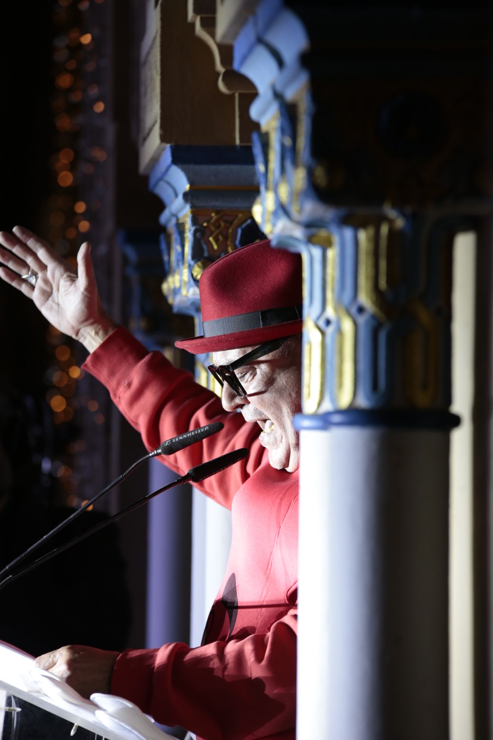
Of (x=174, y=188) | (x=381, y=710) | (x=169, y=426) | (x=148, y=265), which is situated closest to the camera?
(x=381, y=710)

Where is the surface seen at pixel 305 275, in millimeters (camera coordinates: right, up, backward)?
(76, 122, -2404)

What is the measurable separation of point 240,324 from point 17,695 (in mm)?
922

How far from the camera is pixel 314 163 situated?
2057 mm

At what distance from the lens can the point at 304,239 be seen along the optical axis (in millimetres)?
2268

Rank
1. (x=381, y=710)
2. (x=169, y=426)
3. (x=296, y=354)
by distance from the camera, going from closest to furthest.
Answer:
(x=381, y=710)
(x=296, y=354)
(x=169, y=426)

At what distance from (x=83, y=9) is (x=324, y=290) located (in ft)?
26.6

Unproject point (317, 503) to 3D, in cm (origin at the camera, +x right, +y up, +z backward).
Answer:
(9, -16, -223)

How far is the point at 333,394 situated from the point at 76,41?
28.6 ft

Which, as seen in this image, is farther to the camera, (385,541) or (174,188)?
(174,188)

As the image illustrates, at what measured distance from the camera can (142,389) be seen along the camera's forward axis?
408cm

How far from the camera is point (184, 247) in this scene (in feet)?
15.8

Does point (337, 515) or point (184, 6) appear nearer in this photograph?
point (337, 515)

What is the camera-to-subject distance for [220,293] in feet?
11.0

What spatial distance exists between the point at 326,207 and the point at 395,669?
52 cm

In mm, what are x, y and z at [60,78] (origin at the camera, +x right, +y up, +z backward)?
(-1150, 1799, -11492)

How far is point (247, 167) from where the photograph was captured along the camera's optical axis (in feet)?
14.7

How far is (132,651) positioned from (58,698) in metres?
0.36

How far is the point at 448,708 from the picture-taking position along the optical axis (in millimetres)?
2129

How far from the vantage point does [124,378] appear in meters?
4.09

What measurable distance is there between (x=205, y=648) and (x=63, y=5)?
823 cm

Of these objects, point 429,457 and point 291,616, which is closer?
point 429,457

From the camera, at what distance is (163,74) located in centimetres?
444
